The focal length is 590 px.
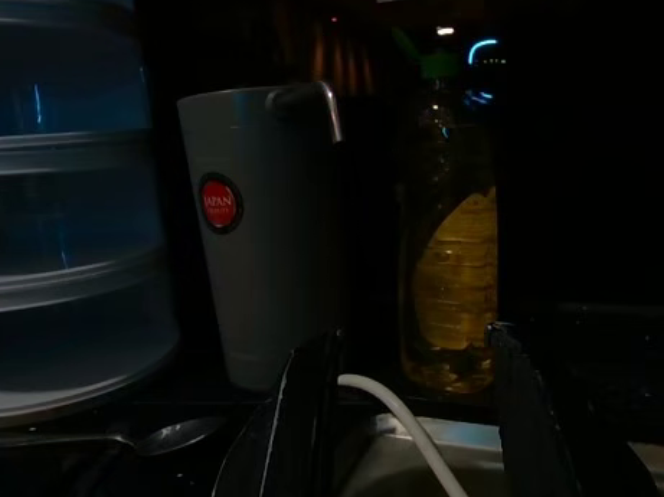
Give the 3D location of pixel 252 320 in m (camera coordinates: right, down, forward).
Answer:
(-0.061, 0.056, 0.454)

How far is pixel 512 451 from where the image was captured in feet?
0.30

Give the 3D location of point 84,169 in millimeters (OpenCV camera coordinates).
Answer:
(-185, -59, 446)

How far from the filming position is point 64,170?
43.8 cm

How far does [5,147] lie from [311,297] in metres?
0.24

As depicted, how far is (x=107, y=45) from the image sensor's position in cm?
51.7

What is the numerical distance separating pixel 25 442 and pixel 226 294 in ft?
0.57

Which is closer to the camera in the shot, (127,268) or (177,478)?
(177,478)

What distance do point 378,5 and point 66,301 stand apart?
0.34 m

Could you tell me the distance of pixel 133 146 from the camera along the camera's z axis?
1.578ft

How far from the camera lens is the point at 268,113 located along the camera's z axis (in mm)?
412

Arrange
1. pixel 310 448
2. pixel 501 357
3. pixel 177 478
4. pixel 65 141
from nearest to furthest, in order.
pixel 310 448 → pixel 501 357 → pixel 177 478 → pixel 65 141

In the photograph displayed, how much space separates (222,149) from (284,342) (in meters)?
0.15

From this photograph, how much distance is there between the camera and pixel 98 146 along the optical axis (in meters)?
0.45

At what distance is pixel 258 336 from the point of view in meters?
0.46

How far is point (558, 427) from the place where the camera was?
74mm

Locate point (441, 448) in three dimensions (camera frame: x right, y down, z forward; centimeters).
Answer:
(8.1, 14.6, 41.7)

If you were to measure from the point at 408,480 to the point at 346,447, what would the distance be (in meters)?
0.05

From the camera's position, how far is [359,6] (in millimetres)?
485

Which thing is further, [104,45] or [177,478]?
[104,45]

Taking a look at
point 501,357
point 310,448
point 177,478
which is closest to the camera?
point 310,448

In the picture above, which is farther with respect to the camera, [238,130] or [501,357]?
[238,130]

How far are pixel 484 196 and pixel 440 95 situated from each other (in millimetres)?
80
